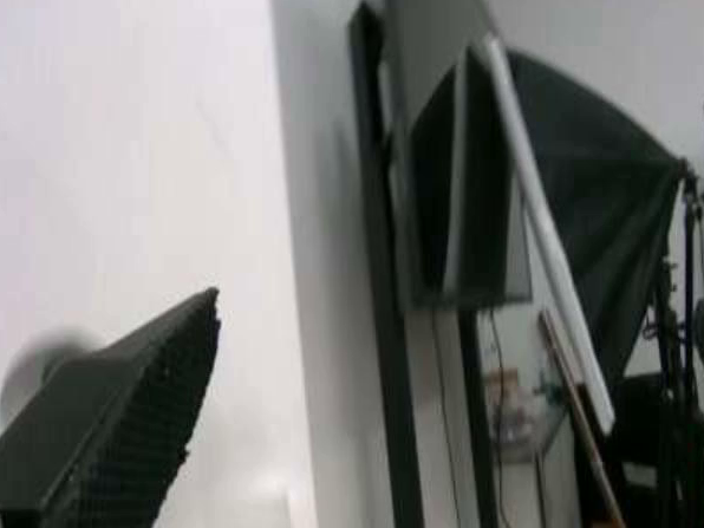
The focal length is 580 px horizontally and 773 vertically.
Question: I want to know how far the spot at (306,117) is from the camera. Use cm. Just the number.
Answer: 94.7

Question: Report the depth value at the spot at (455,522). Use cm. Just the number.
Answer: 118.1

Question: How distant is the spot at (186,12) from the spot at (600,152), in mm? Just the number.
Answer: 877

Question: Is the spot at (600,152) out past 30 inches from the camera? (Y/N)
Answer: Y

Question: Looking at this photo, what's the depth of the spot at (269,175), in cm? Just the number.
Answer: 88.6

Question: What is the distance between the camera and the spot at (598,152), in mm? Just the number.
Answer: 1243

